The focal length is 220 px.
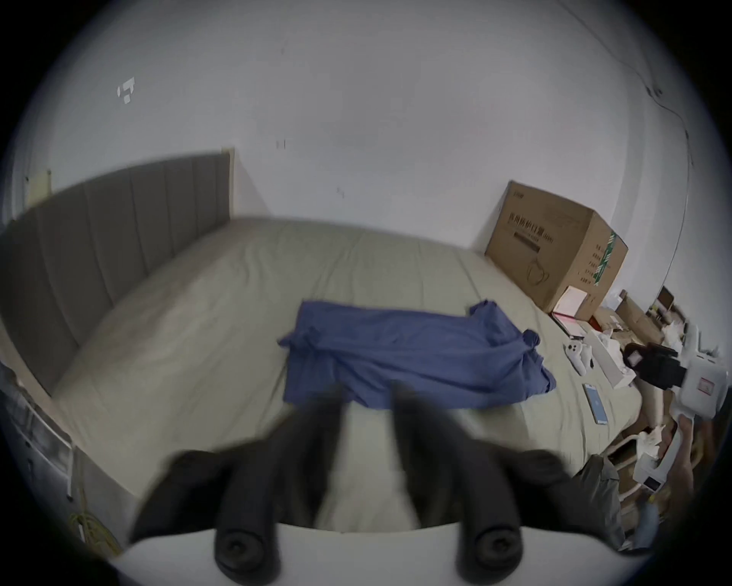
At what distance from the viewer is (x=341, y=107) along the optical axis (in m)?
0.766

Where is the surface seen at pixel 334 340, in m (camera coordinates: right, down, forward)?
(-0.062, 0.089, 0.408)

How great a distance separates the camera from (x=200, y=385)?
0.262 metres

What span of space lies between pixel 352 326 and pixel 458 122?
112.0cm

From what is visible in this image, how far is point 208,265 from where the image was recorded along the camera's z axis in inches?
21.48

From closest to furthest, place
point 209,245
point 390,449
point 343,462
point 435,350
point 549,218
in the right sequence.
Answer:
1. point 343,462
2. point 390,449
3. point 435,350
4. point 209,245
5. point 549,218

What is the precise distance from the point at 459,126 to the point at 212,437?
4.590 feet

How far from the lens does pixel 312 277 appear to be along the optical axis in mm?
596

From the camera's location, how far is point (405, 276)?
709 mm

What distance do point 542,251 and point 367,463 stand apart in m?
1.065

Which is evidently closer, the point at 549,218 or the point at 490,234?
the point at 549,218

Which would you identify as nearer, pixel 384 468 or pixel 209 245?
pixel 384 468

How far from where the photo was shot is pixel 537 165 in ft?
2.970

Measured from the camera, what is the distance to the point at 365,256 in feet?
2.576

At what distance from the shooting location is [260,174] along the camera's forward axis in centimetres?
91.2

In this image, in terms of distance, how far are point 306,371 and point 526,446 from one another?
433 mm

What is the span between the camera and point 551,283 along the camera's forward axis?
715 mm

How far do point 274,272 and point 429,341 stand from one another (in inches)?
17.63

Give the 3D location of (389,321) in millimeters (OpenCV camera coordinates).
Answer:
(52, 63, 484)

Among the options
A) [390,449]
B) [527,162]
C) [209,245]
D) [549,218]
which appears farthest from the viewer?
[527,162]

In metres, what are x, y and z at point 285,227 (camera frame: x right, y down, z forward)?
(-0.366, -0.302, 0.911)

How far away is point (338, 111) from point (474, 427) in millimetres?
1226
